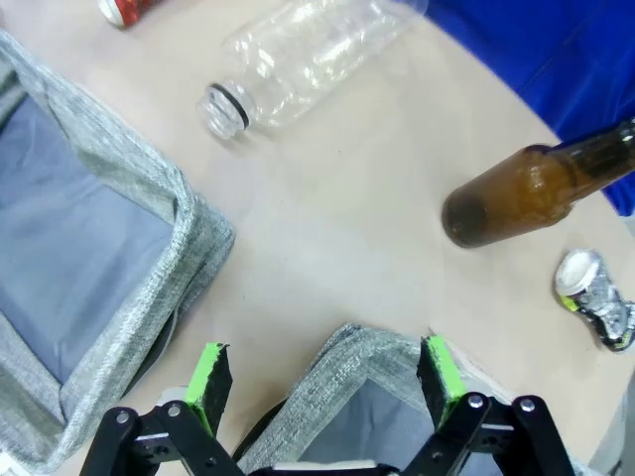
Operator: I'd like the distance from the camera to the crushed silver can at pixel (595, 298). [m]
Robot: Roughly 0.271 m
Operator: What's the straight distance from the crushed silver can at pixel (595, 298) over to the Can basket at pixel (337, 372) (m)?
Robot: Roughly 0.272 m
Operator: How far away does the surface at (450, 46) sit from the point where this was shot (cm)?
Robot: Roughly 33.4 cm
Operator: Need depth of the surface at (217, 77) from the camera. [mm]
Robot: Roughly 287 mm
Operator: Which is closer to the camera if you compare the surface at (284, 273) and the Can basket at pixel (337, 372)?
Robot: The Can basket at pixel (337, 372)
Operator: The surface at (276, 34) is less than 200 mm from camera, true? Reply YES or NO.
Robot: NO
